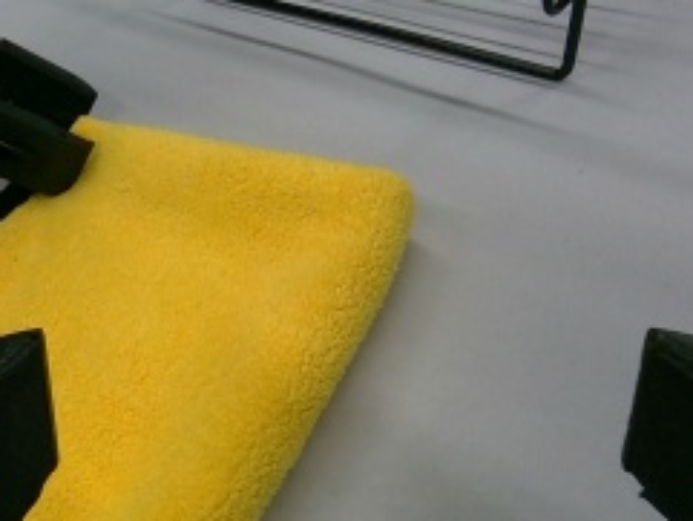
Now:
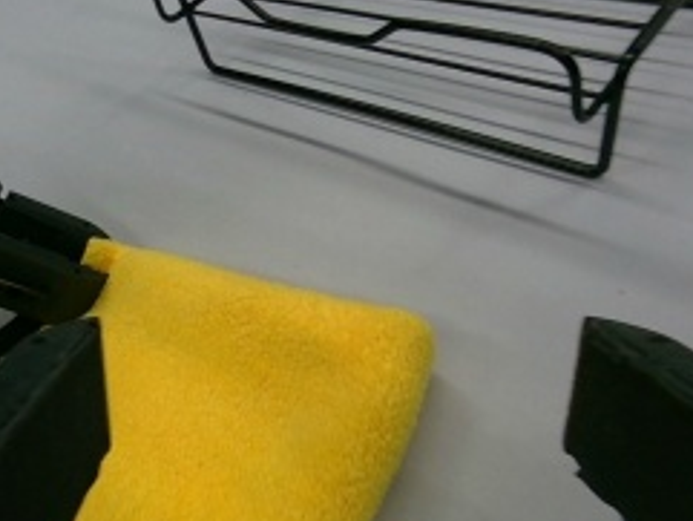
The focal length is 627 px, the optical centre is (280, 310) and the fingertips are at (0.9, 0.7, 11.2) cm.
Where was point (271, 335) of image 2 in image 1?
[266, 190]
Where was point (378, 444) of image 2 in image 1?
[365, 278]
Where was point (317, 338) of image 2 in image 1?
[309, 190]
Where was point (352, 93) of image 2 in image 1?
[333, 9]
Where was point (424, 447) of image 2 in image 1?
[403, 290]
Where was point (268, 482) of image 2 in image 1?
[265, 309]
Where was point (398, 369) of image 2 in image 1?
[383, 217]
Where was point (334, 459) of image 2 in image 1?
[325, 288]
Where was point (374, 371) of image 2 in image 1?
[361, 217]
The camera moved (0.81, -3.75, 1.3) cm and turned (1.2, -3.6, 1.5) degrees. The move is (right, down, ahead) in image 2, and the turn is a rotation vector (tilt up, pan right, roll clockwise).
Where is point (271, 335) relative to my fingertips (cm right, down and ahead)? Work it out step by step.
In image 1: (266, 190)
Lens distortion: small
With the camera's turn undone = (266, 190) rotated by (-1.2, 3.6, -1.5) degrees = (302, 203)
Parallax in y = 203 - 335 = -132 px
Pixels from centre = 203 - 310 = -107 px
Depth = (focal length * move down - pixels from centre * move ahead) / parallax = (627 * (-3.75) - (-107) * 1.3) / (-132) = (-2351.25 - (-139.1)) / (-132) = -2212.15 / (-132) = 16.8 cm
Right of the camera = (x - centre x) * depth / focal length = (271 - 280) * 16.8 / 627 = -0.2 cm
Down from the camera = (y - centre y) * depth / focal length = (335 - 310) * 16.8 / 627 = 0.7 cm
From the fingertips = (right, down, depth) - fingertips = (-0.2, 0.7, 16.8) - (0.9, 0.7, 11.2) = (-1.1, 0.0, 5.6) cm
Would the fingertips close on that exact spot? no
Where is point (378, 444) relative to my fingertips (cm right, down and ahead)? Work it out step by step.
In image 1: (365, 278)
Lens distortion: small
With the camera's turn undone = (365, 278) rotated by (-1.2, 3.6, -1.5) degrees = (405, 288)
Parallax in y = 288 - 444 = -156 px
Pixels from centre = 288 - 310 = -22 px
Depth = (focal length * move down - pixels from centre * move ahead) / parallax = (627 * (-3.75) - (-22) * 1.3) / (-156) = (-2351.25 - (-28.6)) / (-156) = -2322.65 / (-156) = 14.9 cm
Right of the camera = (x - centre x) * depth / focal length = (378 - 280) * 14.9 / 627 = 2.3 cm
Down from the camera = (y - centre y) * depth / focal length = (444 - 310) * 14.9 / 627 = 3.2 cm
From the fingertips = (right, down, depth) - fingertips = (2.3, 3.2, 14.9) - (0.9, 0.7, 11.2) = (1.4, 2.5, 3.7) cm
Would the fingertips close on that exact spot? no
